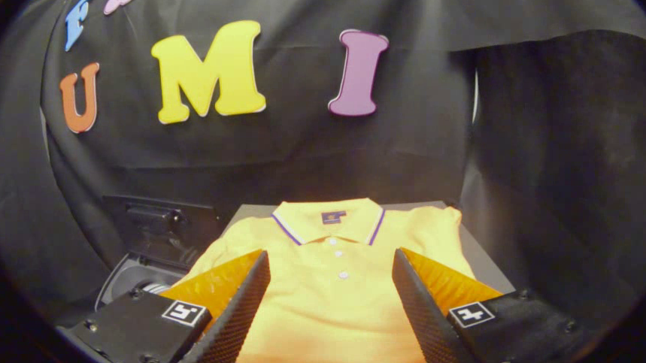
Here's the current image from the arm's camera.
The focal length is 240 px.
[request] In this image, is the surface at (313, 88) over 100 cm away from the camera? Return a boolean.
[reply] false
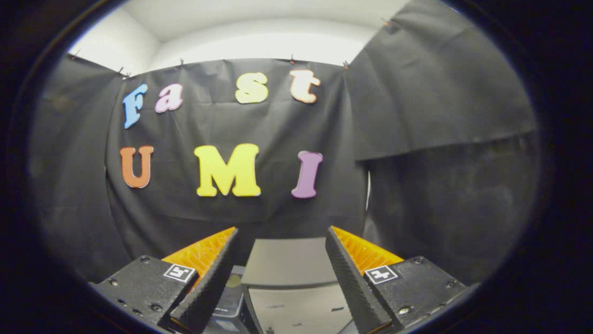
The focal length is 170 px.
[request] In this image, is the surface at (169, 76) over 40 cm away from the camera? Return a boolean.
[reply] true
